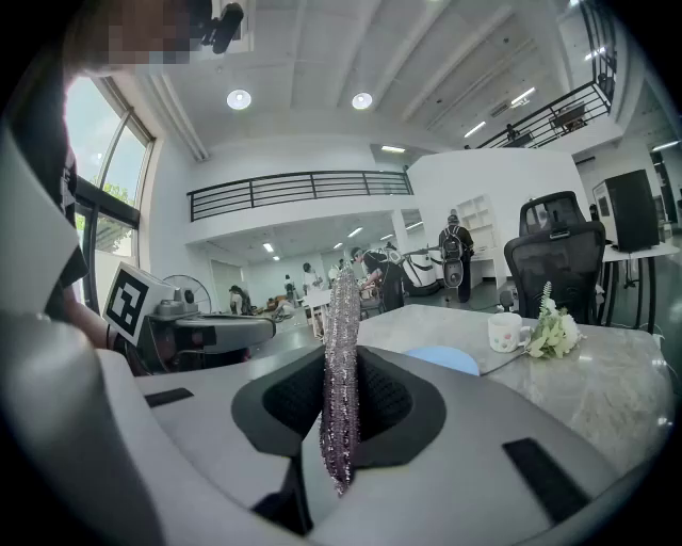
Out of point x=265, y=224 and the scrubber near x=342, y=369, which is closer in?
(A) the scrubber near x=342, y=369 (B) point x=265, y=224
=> (A) the scrubber near x=342, y=369
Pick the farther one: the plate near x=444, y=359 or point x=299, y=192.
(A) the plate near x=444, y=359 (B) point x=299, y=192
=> (B) point x=299, y=192
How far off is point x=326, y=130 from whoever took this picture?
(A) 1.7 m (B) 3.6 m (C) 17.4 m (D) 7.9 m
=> (B) 3.6 m
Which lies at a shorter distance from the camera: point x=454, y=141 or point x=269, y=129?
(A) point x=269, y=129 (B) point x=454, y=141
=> (A) point x=269, y=129
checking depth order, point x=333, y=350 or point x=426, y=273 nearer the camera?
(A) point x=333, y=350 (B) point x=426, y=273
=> (A) point x=333, y=350
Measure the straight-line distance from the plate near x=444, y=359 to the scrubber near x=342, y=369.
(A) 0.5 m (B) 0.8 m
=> (A) 0.5 m
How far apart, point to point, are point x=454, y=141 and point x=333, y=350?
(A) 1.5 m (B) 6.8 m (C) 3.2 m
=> (B) 6.8 m
